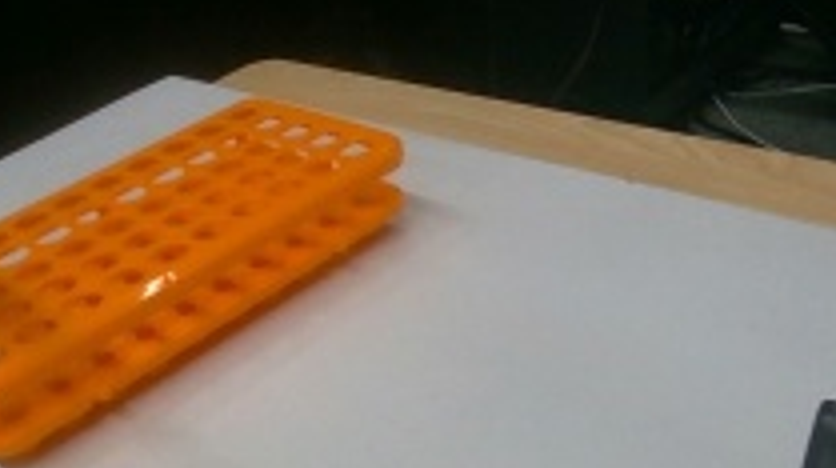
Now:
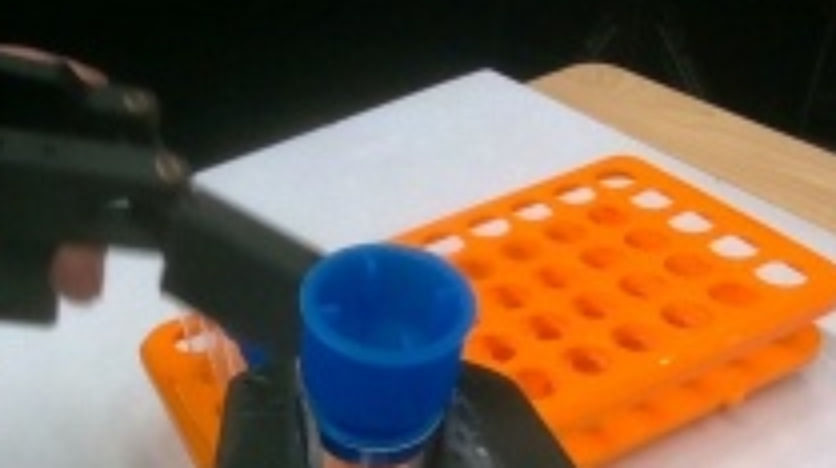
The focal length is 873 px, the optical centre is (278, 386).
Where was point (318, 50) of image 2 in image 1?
[59, 111]
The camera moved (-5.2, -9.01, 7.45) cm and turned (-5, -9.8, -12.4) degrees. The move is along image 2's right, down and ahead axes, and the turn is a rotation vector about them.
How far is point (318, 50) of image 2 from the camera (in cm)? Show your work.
Match in image 1: (59, 111)
Lens distortion: small
Without the rotation = (59, 111) rotated by (5, 9.8, 12.4) degrees = (279, 7)
Parallax in y = 7 − 50 = -43 px
Pixels from centre = 7 − 386 = -379 px
Depth = (focal length × move down − pixels from centre × move ahead) / parallax = (873 × (-9.01) − (-379) × 7.45) / (-43) = (-7865.73 − (-2823.55)) / (-43) = -5042.18 / (-43) = 117.3 cm
